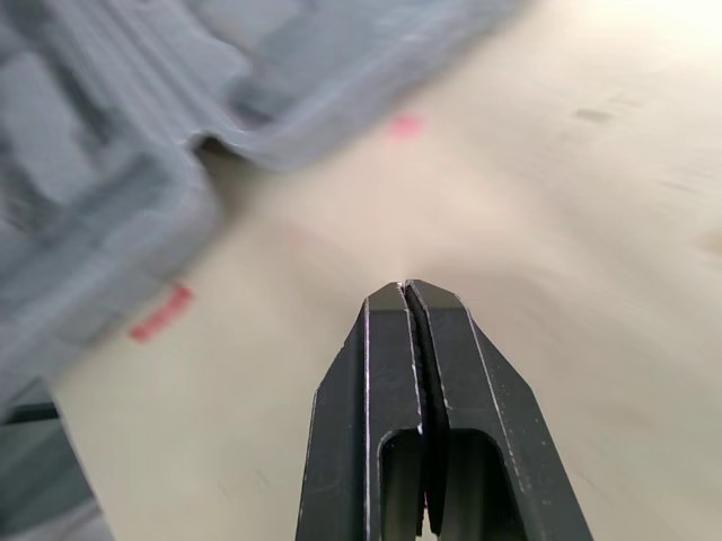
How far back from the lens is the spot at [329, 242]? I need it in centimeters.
11.3

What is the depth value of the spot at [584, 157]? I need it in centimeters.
10.4

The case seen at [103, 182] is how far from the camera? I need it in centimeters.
11.9

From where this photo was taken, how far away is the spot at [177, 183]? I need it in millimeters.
107

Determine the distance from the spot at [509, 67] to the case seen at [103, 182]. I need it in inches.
4.5

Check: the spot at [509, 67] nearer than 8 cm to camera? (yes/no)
No

